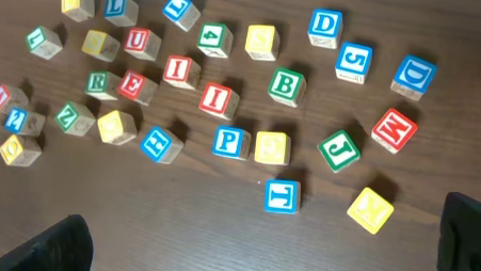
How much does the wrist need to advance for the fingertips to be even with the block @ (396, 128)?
Approx. 20.9 centimetres.
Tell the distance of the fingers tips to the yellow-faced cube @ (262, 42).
Approx. 30.0 centimetres.
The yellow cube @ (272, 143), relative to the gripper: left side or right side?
Right.
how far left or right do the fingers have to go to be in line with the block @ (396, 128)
Right 13.0 centimetres.
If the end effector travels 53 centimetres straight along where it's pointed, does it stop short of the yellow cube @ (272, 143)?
No.
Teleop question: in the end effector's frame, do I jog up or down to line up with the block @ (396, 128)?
Down.
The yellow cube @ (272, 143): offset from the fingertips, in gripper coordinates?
Right 1.7 centimetres, down 10.7 centimetres, forward 22.8 centimetres.
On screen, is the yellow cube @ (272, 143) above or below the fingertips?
Above.
